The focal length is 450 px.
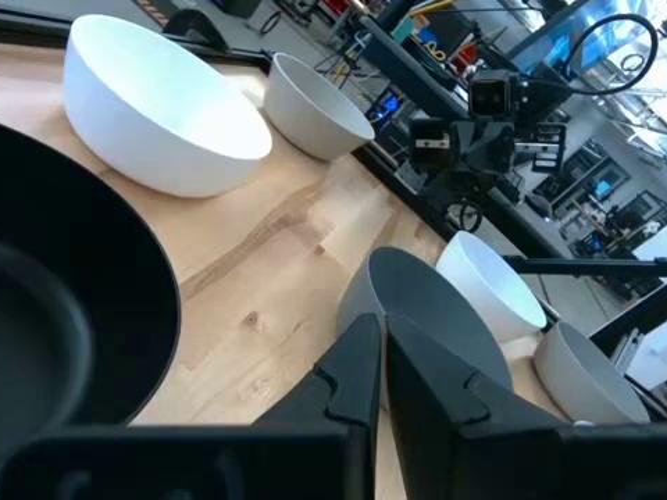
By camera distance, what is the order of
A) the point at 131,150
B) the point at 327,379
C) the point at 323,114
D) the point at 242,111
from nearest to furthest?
the point at 327,379 < the point at 131,150 < the point at 242,111 < the point at 323,114

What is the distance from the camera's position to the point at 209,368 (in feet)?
0.82

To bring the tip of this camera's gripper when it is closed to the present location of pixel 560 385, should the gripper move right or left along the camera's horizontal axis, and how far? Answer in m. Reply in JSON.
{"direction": "right", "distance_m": 0.270}

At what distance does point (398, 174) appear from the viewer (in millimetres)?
656

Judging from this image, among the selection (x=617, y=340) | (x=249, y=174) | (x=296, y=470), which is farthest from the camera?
(x=617, y=340)

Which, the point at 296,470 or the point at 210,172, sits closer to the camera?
the point at 296,470

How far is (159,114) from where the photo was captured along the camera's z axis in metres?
0.36

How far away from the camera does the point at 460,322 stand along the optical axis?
378 mm

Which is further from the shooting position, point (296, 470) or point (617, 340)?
point (617, 340)

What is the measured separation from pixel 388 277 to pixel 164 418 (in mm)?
196

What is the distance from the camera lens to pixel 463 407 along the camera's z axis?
0.06 meters

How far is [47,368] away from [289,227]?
0.22 meters

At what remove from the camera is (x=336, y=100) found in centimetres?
64.6

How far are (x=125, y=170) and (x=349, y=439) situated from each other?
12.08 inches

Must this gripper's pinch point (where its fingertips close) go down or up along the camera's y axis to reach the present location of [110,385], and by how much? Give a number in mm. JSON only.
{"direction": "down", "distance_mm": 39}

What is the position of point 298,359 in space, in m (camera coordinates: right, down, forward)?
(-0.023, 0.071, 0.294)

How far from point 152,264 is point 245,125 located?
0.22m

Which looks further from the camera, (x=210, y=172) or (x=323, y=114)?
(x=323, y=114)

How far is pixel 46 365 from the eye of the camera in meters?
0.20

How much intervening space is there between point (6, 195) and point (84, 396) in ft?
0.34

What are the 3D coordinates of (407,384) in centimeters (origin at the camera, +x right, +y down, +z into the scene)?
(1.3, 2.4, 7.9)

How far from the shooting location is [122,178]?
0.30 m

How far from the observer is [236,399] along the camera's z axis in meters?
0.25

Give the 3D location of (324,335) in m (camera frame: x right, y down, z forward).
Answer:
(-0.006, 0.062, 0.325)

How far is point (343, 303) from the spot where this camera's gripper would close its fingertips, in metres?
0.23

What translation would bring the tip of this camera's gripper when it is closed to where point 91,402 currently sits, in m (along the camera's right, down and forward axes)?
(-0.116, 0.046, 0.084)

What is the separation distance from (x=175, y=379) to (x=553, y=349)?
1.645 ft
